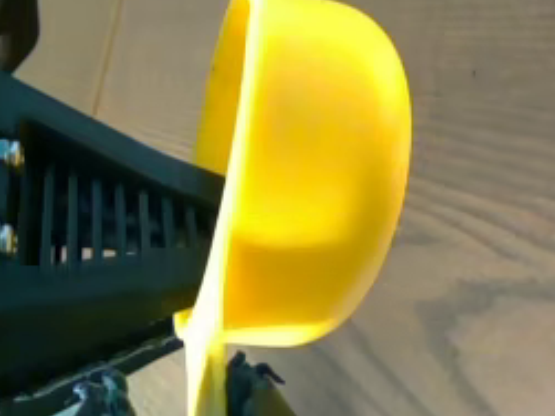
When the spot at (27, 277) and the spot at (43, 151) are compared by camera distance, the farther is the spot at (43, 151).
The spot at (286, 160) appears at a camera distance of 108 mm.
The spot at (363, 390) lies at roughly 362 mm from the camera.
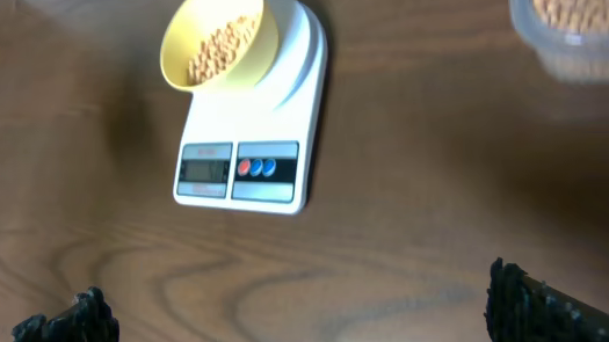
When the spot at (584, 312) and the spot at (295, 306) are compared by camera distance, the farther is the spot at (295, 306).
The spot at (208, 194) appears at a camera distance of 363 mm.
The spot at (452, 122) lies at roughly 293 mm from the camera.
